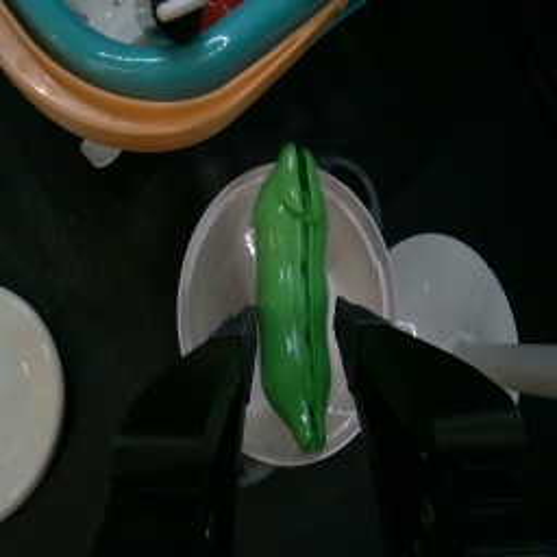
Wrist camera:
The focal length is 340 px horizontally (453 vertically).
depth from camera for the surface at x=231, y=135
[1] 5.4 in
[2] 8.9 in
2
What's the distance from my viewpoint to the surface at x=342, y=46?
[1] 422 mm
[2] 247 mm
2
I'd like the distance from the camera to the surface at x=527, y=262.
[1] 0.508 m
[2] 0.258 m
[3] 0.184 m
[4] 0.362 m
2
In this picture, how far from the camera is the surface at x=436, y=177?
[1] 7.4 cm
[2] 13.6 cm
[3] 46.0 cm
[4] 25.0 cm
4
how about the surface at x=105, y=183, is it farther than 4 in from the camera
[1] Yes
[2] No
1
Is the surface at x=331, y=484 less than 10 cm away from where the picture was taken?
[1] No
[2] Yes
1
